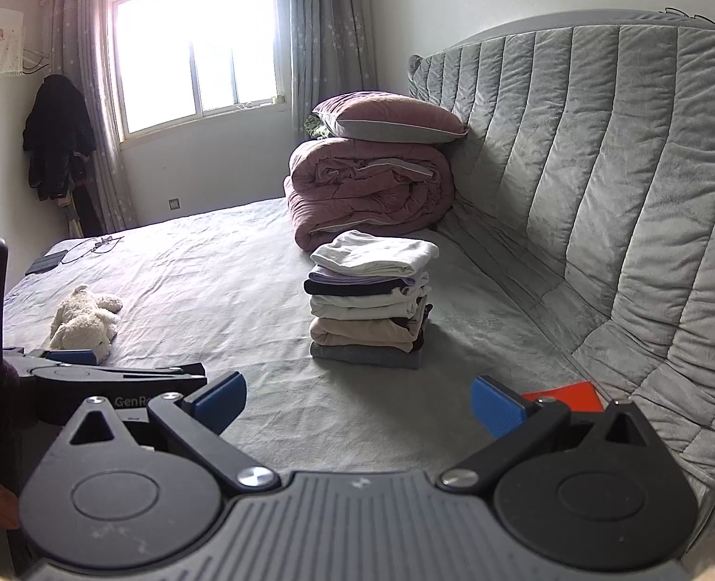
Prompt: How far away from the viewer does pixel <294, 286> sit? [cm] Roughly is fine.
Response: approx. 85cm

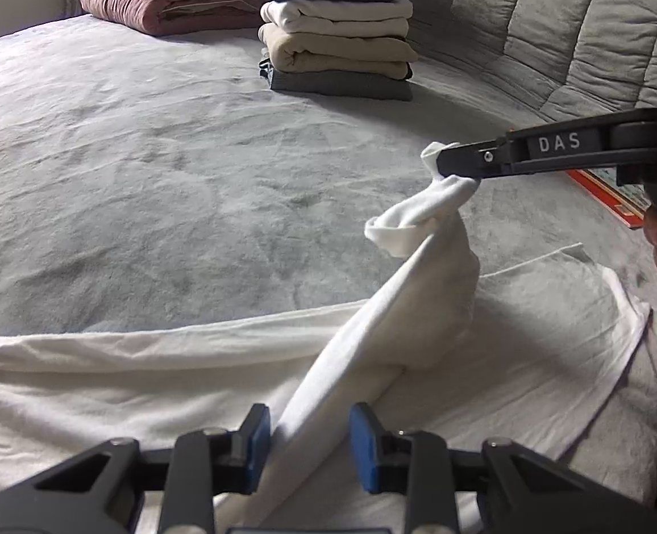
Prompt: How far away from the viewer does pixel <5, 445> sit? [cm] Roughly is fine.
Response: approx. 13cm

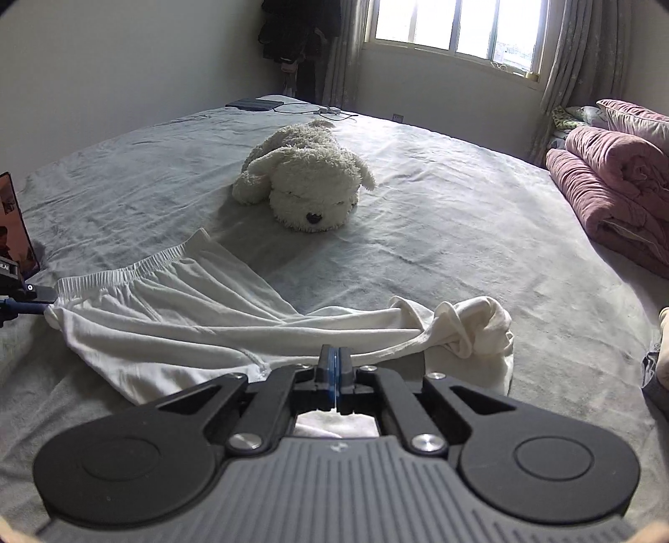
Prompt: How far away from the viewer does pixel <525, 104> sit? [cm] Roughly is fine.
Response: approx. 163cm

